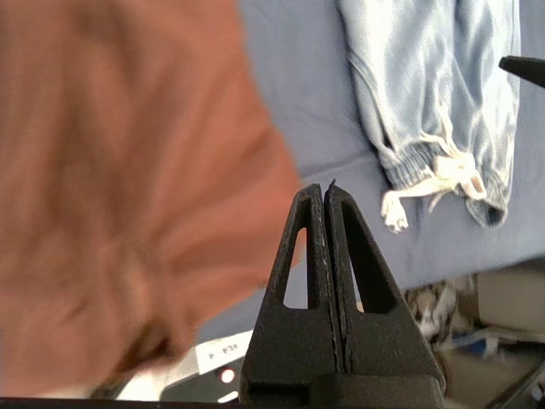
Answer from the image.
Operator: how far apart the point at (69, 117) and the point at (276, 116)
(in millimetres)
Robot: They're about 190 mm apart.
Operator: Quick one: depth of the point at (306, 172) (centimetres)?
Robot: Roughly 40.2 cm from the viewpoint.
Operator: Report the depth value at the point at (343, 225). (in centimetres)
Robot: Looks like 10.8 cm.
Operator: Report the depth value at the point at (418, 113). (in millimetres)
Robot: The depth is 466 mm.
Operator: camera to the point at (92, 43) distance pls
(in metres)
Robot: 0.267 m.
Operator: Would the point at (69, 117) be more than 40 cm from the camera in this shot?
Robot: no
